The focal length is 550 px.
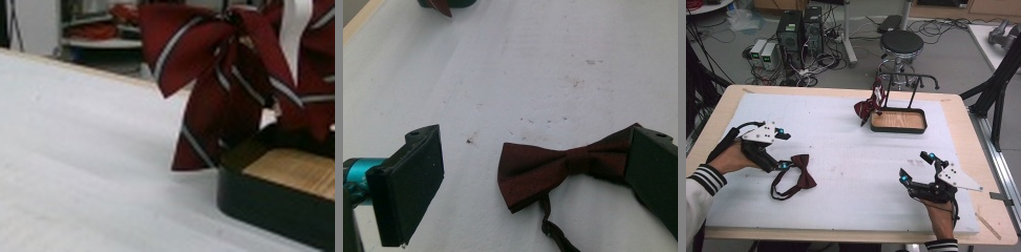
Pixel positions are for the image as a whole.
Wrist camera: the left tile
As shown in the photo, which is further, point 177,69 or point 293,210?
point 177,69

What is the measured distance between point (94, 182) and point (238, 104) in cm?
10.5

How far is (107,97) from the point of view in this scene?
20.36 inches

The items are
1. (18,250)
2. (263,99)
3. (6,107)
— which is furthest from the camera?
(6,107)

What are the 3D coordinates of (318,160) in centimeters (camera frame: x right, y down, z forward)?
(9.8, 2.3, 37.8)

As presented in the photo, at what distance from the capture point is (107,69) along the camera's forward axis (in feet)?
9.223

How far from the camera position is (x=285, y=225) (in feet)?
0.996

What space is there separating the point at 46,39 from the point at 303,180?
236.0 centimetres

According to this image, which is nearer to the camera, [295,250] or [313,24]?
[295,250]

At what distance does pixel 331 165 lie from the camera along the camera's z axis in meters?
0.374

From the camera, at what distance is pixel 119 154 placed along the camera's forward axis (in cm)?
39.7

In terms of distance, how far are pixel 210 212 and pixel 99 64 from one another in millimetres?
2585

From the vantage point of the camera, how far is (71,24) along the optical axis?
2.910m

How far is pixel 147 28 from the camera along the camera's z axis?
1.095 ft

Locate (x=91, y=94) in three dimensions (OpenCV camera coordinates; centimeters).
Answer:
(-7.4, -3.0, 52.6)

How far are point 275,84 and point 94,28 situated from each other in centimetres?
270.0

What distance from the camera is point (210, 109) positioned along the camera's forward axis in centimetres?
34.6
